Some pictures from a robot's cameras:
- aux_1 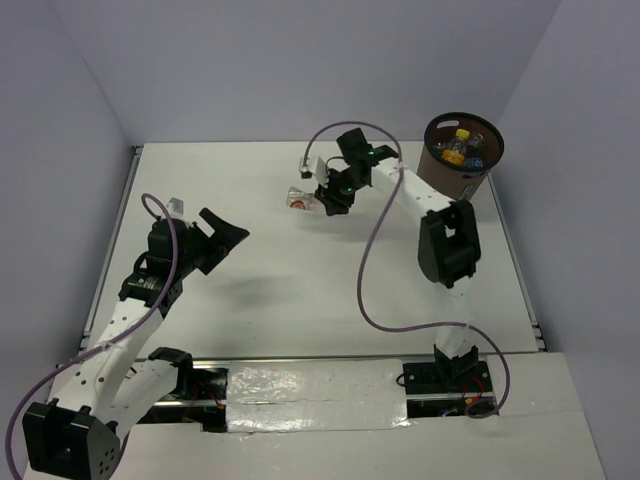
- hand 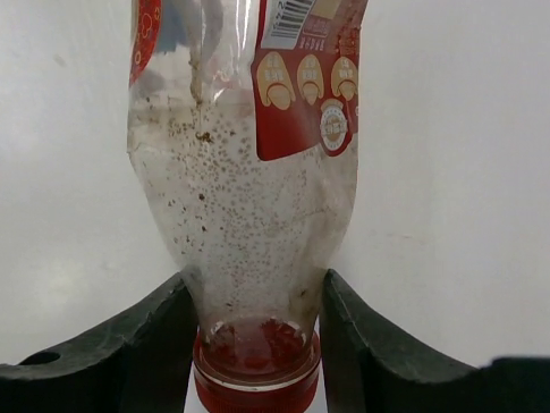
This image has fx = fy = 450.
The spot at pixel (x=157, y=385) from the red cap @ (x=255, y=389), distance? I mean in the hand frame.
2.8cm

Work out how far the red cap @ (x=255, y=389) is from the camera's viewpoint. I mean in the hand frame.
11.2cm

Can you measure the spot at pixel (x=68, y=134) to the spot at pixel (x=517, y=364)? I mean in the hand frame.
23.8cm

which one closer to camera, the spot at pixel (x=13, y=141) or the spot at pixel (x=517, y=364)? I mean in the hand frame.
the spot at pixel (x=517, y=364)

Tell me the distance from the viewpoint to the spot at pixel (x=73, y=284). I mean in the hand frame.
24.5cm

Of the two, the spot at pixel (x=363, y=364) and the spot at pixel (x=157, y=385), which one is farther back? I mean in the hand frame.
the spot at pixel (x=157, y=385)

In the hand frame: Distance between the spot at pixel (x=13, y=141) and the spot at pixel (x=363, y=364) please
22.5cm

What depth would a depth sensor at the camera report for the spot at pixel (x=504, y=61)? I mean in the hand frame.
23.6cm

